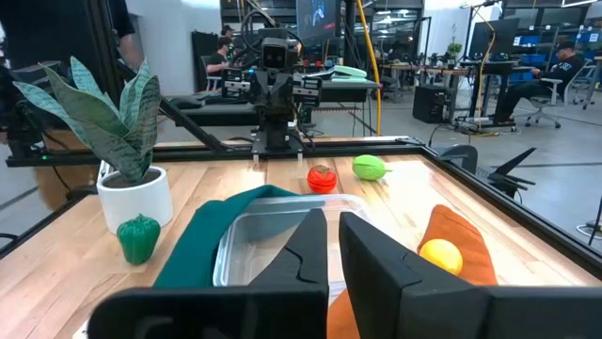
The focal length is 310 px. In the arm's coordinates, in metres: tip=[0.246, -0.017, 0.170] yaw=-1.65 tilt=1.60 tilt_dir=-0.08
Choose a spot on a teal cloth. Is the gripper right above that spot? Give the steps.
Teal cloth: at (186, 271)
Going straight down, the gripper lands: below the image
Offset right in the image ≈ -0.117 m
Offset up in the image ≈ 0.142 m
Image right, in the arm's axes = (cos(yaw), sin(yaw)) = (cos(-1.65), sin(-1.65)) = (-0.079, -0.997)
Image up, in the arm's axes = (-sin(yaw), cos(yaw)) = (0.997, -0.079)
Move = offset right * image right + offset up * image up = -0.117 * (-0.079, -0.997) + 0.142 * (0.997, -0.079) = (0.151, 0.105) m
Target = tip + move = (0.246, -0.017) + (0.151, 0.105) = (0.397, 0.088) m
Length of the move = sqrt(0.151^2 + 0.105^2) = 0.184 m
Lined up (within 0.02 m)? 0.184 >= 0.02, so no
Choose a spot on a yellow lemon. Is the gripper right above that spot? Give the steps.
Yellow lemon: at (439, 250)
Going straight down, the gripper lands: below the image
Offset right in the image ≈ 0.146 m
Offset up in the image ≈ 0.196 m
Image right, in the arm's axes = (cos(yaw), sin(yaw)) = (cos(-1.65), sin(-1.65)) = (-0.079, -0.997)
Image up, in the arm's axes = (-sin(yaw), cos(yaw)) = (0.997, -0.079)
Move = offset right * image right + offset up * image up = 0.146 * (-0.079, -0.997) + 0.196 * (0.997, -0.079) = (0.184, -0.161) m
Target = tip + move = (0.246, -0.017) + (0.184, -0.161) = (0.430, -0.178) m
Length of the move = sqrt(0.184^2 + (-0.161)^2) = 0.244 m
Lined up (within 0.02 m)? 0.244 >= 0.02, so no
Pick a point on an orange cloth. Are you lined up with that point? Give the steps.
Orange cloth: at (450, 227)
Going straight down, the gripper lands: below the image
Offset right in the image ≈ 0.185 m
Offset up in the image ≈ 0.253 m
Image right, in the arm's axes = (cos(yaw), sin(yaw)) = (cos(-1.65), sin(-1.65)) = (-0.079, -0.997)
Image up, in the arm's axes = (-sin(yaw), cos(yaw)) = (0.997, -0.079)
Move = offset right * image right + offset up * image up = 0.185 * (-0.079, -0.997) + 0.253 * (0.997, -0.079) = (0.238, -0.204) m
Target = tip + move = (0.246, -0.017) + (0.238, -0.204) = (0.484, -0.221) m
Length of the move = sqrt(0.238^2 + (-0.204)^2) = 0.313 m
Lined up (within 0.02 m)? 0.313 >= 0.02, so no
